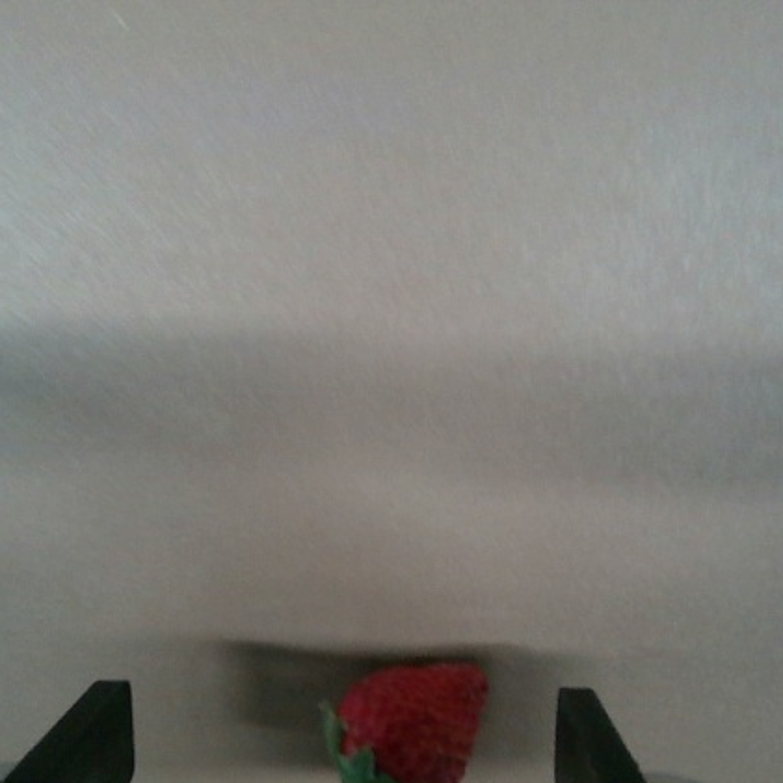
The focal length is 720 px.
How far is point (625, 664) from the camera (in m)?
0.166
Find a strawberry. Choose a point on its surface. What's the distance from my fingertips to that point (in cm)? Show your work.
Where the fingertips would meet: pixel (345, 726), depth ≈ 16.4 cm
Strawberry: pixel (404, 726), depth ≈ 14.9 cm
Ahead = object depth − fingertip depth = 14.9 − 16.4 = -1.5 cm
Right of the fingertips ≈ 1.3 cm
Down from the fingertips ≈ -0.6 cm
Distance = √(ahead² + right² + down²) = √((-1.5)² + 1.3² + (-0.6)²) = 2.1 cm
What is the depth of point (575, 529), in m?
0.160
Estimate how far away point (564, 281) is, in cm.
15.0
